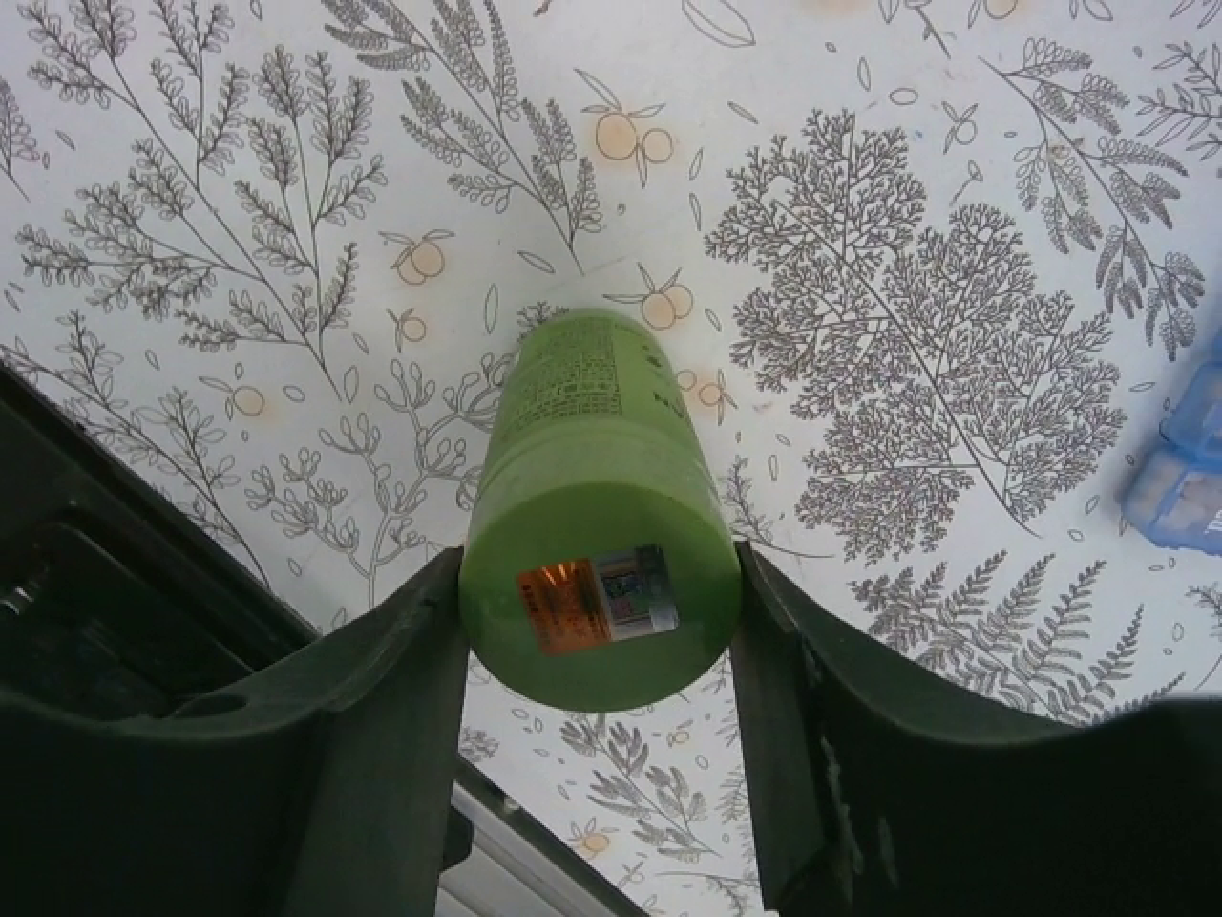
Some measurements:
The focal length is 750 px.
### The green bottle at pixel column 600, row 587 width? Roughly is fine.
About 0.05 m

### What's the range from the camera to the green bottle at pixel column 600, row 587? Roughly is fine.
About 0.13 m

